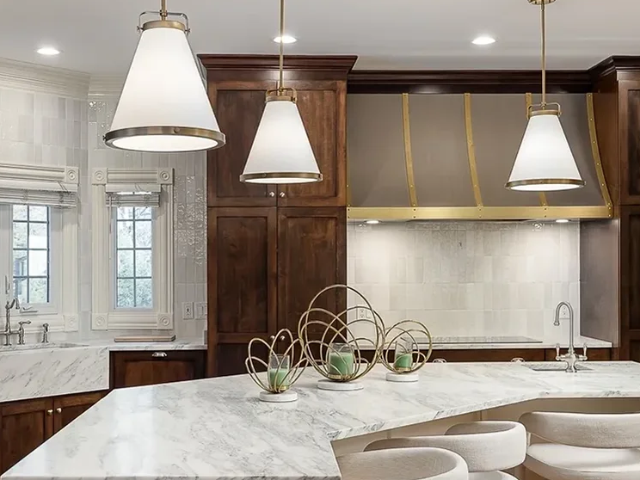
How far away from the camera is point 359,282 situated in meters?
6.10

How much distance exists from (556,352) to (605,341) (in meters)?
0.48

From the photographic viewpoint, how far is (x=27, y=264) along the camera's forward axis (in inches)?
227

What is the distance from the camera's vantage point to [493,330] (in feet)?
20.2

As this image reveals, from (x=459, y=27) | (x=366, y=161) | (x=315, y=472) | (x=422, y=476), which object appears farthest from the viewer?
(x=366, y=161)

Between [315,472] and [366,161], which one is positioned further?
[366,161]

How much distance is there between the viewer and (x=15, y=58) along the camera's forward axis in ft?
18.0

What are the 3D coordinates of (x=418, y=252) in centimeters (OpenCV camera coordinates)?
(70, 9, 614)

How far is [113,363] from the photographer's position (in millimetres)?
5436

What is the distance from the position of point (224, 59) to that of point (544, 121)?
2.23 m

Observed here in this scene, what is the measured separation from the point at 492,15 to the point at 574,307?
8.06 feet

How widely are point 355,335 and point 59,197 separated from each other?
7.32 ft

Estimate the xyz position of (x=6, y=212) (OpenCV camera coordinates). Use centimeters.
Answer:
(-208, -18, 565)

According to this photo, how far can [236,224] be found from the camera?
210 inches

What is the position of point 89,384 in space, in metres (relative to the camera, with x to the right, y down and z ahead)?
(-1.45, 0.91, 5.33)

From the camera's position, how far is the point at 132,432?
2565 mm

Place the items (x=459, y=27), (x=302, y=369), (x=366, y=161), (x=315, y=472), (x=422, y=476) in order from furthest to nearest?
(x=366, y=161) > (x=459, y=27) > (x=302, y=369) > (x=422, y=476) > (x=315, y=472)

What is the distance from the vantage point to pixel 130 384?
214 inches

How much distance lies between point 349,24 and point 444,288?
7.18ft

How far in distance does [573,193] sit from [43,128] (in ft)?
11.7

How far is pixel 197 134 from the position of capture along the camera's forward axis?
8.05 ft

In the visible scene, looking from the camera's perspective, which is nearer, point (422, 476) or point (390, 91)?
point (422, 476)
